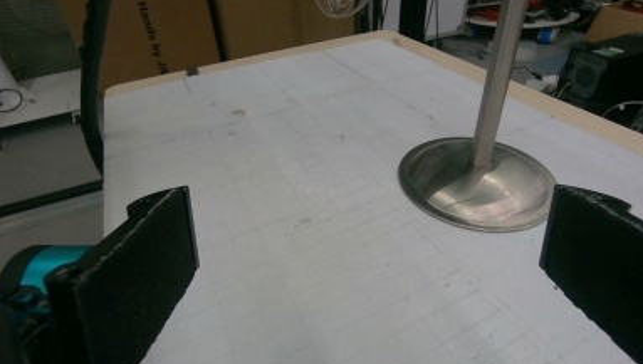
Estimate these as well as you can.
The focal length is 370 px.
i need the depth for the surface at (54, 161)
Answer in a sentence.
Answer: Measured from the camera, the surface at (54, 161) is 160.5 centimetres away.
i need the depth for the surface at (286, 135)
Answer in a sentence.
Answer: Measured from the camera, the surface at (286, 135) is 44.3 centimetres away.
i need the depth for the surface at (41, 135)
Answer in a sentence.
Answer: Measured from the camera, the surface at (41, 135) is 181.3 centimetres away.
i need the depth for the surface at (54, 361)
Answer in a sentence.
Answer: Measured from the camera, the surface at (54, 361) is 5.4 centimetres away.
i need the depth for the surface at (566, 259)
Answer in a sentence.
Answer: Measured from the camera, the surface at (566, 259) is 7.8 centimetres away.
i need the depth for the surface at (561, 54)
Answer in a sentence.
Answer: Measured from the camera, the surface at (561, 54) is 249.0 centimetres away.
